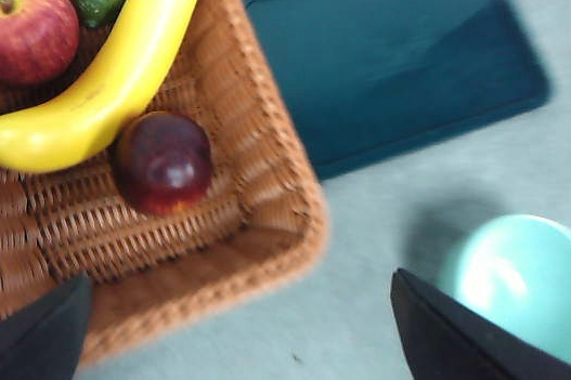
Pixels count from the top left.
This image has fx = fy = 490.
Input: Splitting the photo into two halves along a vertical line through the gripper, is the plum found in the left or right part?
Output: Left
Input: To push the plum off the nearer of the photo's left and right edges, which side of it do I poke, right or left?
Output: Right
